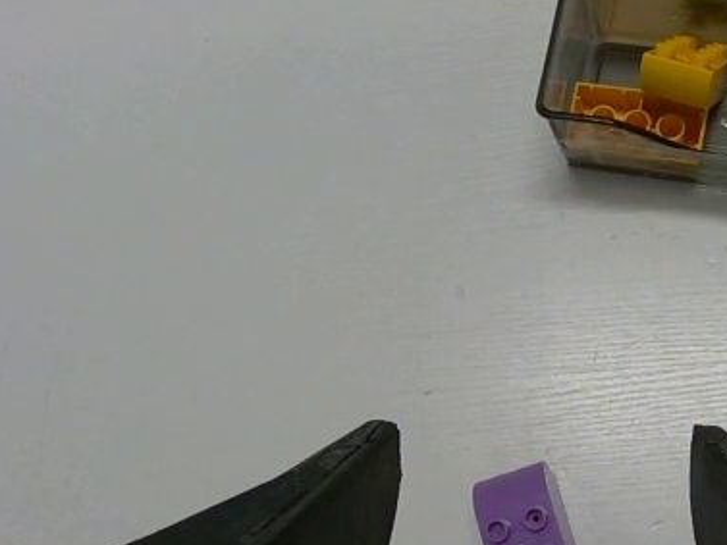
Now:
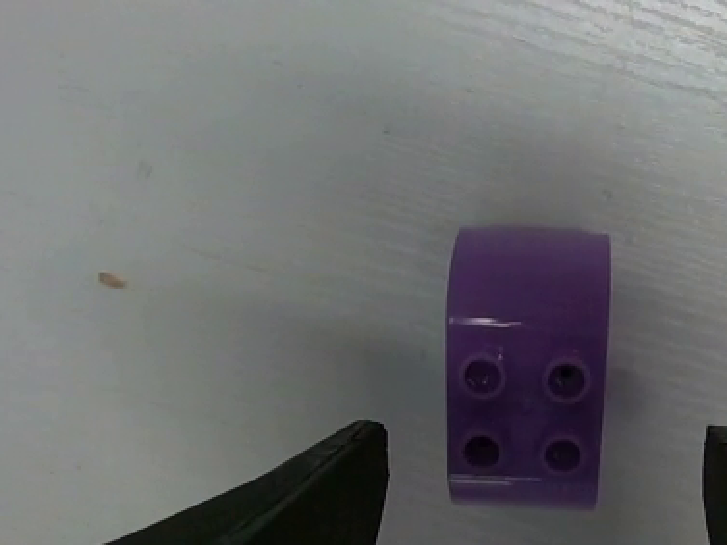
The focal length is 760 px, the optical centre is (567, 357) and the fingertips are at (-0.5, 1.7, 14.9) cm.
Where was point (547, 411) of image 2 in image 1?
[532, 535]
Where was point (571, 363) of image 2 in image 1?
[535, 507]
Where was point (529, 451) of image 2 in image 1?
out of view
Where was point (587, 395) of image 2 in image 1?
[547, 522]
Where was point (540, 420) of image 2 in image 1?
[531, 542]
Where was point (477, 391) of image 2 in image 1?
[496, 538]
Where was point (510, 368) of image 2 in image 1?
[510, 520]
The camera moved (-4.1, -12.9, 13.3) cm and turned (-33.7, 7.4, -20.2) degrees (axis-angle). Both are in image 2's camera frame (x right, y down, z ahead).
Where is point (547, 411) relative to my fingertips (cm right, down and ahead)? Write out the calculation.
In image 1: (532, 535)
Lens distortion: small
With the camera's turn undone = (532, 535) rotated by (33.7, -7.4, 20.2) degrees = (448, 37)
Disparity in y = 37 - 411 = -374 px
Pixels from centre = 37 - 357 = -320 px
Depth = (focal length × move down - pixels from centre × move ahead) / disparity = (760 × (-12.9) - (-320) × 13.3) / (-374) = (-9804 - (-4256)) / (-374) = -5548 / (-374) = 14.8 cm
Right of the camera = (x - centre x) × depth / focal length = (547 - 567) × 14.8 / 760 = -0.4 cm
Down from the camera = (y - centre y) × depth / focal length = (411 - 357) × 14.8 / 760 = 1.1 cm
Offset = (right, down, depth) - fingertips = (-0.4, 1.1, 14.8) - (-0.5, 1.7, 14.9) = (0.1, -0.6, -0.1) cm
Would the fingertips close on that exact spot? yes
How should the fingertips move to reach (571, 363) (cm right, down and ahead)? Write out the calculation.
In image 1: (535, 507)
Lens distortion: small
With the camera's turn undone = (535, 507) rotated by (33.7, -7.4, 20.2) degrees = (460, 7)
Disparity in y = 7 - 363 = -356 px
Pixels from centre = 7 - 357 = -350 px
Depth = (focal length × move down - pixels from centre × move ahead) / disparity = (760 × (-12.9) - (-350) × 13.3) / (-356) = (-9804 - (-4655)) / (-356) = -5149 / (-356) = 14.5 cm
Right of the camera = (x - centre x) × depth / focal length = (571 - 567) × 14.5 / 760 = 0.1 cm
Down from the camera = (y - centre y) × depth / focal length = (363 - 357) × 14.5 / 760 = 0.1 cm
Offset = (right, down, depth) - fingertips = (0.1, 0.1, 14.5) - (-0.5, 1.7, 14.9) = (0.6, -1.6, -0.4) cm
Would the fingertips close on that exact spot? maybe
